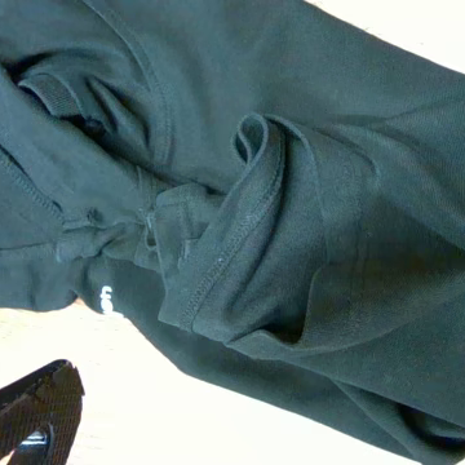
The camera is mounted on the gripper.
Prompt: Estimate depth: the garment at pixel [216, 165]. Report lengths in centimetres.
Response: roughly 23.9 cm

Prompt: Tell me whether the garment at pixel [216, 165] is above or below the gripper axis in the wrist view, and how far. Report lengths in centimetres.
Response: 0.5 cm up

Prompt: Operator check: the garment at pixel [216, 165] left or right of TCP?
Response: left

